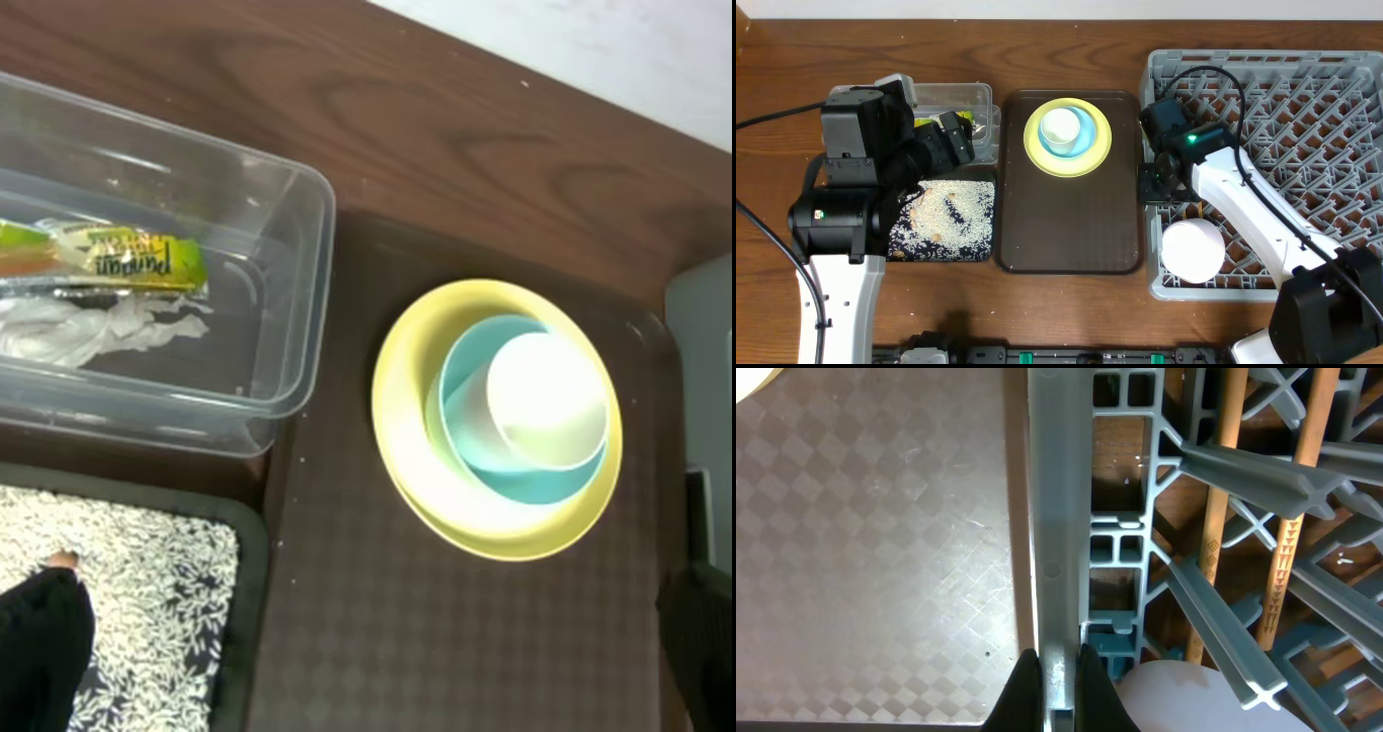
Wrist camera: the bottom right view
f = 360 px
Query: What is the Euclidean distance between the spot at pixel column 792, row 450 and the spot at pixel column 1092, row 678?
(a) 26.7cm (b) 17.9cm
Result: b
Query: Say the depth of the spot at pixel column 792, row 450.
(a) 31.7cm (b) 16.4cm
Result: b
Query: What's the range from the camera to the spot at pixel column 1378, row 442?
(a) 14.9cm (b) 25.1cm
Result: a
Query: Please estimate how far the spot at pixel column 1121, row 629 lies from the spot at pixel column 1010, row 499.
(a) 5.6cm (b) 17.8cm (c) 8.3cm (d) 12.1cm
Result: c
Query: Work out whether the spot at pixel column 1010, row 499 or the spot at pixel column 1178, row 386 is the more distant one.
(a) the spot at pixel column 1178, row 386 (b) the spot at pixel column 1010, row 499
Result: b
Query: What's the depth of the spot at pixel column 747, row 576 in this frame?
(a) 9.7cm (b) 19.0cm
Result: b
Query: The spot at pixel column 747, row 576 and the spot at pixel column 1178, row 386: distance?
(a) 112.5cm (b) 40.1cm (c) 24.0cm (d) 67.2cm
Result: c
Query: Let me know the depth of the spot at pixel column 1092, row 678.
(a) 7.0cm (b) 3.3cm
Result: a
